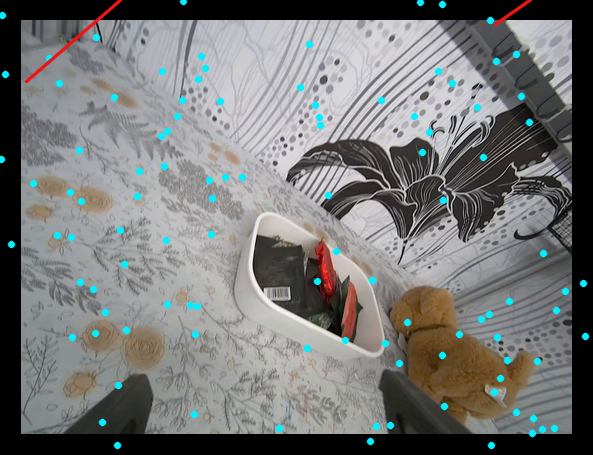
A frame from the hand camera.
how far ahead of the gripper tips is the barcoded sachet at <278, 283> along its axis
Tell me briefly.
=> Around 8.7 inches to go.
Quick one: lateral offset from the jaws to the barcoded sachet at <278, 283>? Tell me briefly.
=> Maybe 1.0 inches to the right.
